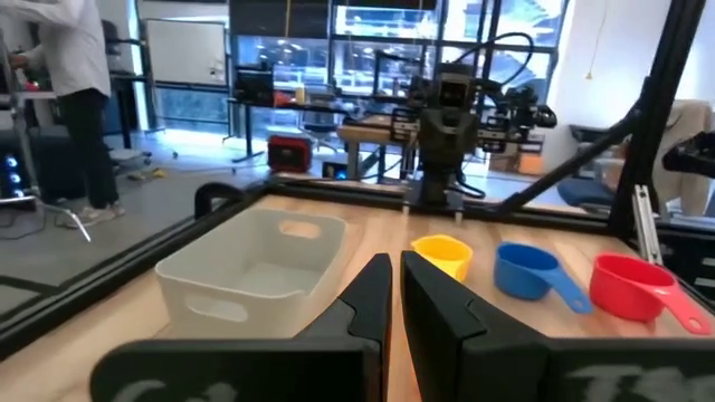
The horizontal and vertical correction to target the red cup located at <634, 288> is 30.4 cm to the right and 17.6 cm down.
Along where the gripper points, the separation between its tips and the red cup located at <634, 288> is 26.0 cm.
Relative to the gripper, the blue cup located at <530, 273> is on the right.
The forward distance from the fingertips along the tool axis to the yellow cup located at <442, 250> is 36.5 cm.
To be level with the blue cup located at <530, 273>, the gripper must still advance 28.7 cm.
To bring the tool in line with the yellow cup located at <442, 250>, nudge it right.
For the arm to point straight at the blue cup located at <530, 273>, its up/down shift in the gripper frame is 17.1 cm down.
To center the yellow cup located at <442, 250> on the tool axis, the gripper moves 10.5 cm to the right and 18.1 cm down.
